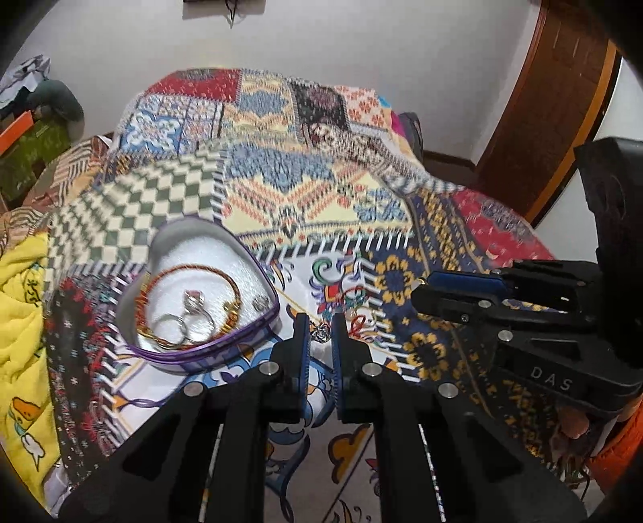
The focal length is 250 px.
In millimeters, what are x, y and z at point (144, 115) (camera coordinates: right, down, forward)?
(-365, -296, 343)

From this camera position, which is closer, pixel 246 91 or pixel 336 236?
pixel 336 236

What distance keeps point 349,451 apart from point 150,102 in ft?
2.148

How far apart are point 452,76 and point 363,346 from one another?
1.895 m

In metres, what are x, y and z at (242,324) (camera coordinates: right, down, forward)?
(-0.047, 0.038, 0.135)

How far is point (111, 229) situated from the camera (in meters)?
0.153

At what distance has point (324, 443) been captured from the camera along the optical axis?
116 mm

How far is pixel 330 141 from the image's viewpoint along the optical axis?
0.506m

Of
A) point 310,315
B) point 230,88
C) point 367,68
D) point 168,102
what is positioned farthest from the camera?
point 367,68

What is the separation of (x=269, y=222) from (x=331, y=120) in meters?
0.472

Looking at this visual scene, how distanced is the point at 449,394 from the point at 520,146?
2.111m

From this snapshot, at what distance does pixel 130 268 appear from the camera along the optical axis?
0.154 m

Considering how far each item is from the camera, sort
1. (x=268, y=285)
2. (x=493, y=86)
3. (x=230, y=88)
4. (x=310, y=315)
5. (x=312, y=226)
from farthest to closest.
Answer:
(x=493, y=86)
(x=230, y=88)
(x=312, y=226)
(x=310, y=315)
(x=268, y=285)

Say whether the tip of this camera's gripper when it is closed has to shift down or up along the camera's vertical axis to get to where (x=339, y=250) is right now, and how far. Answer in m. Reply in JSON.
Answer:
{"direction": "up", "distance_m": 0.042}

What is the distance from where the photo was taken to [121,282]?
0.476 ft

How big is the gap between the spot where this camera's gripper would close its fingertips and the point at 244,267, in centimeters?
6.3

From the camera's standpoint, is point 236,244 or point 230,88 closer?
point 236,244

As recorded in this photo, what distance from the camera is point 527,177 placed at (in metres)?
1.279

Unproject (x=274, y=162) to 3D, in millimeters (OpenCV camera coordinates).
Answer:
(-49, -98, 233)

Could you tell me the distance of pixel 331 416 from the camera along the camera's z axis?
128mm

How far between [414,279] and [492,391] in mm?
126

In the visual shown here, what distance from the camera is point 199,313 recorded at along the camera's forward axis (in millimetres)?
129

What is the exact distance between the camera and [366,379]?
2.91 inches

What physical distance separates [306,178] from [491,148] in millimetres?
2162

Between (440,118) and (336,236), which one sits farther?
(440,118)

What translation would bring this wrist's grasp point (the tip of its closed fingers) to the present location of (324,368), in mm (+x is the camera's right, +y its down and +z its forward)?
(2, 34, 15)

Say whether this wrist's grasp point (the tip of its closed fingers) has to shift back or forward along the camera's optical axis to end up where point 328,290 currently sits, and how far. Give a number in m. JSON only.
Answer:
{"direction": "forward", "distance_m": 0.057}
